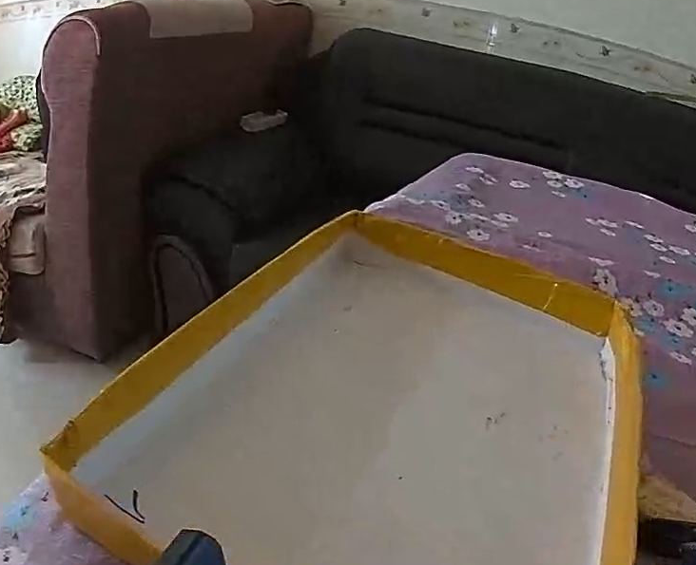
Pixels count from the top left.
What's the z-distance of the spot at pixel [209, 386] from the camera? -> about 315 mm
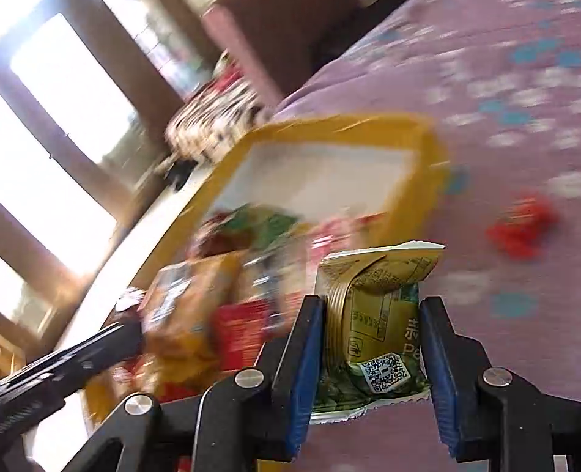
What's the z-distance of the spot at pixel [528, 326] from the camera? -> about 152 mm
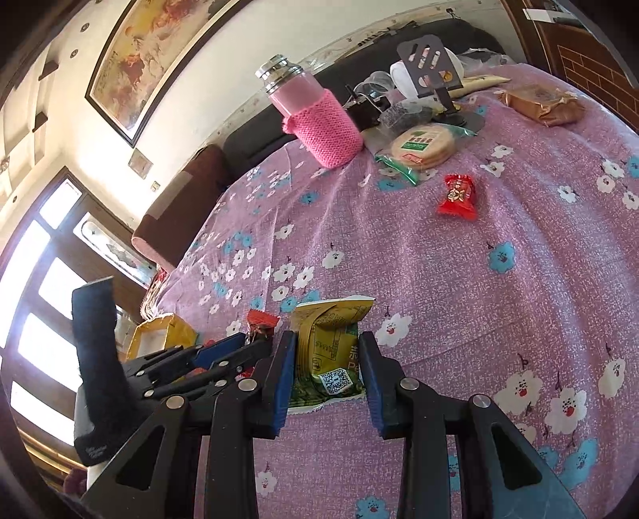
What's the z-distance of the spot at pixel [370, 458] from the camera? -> about 111 mm
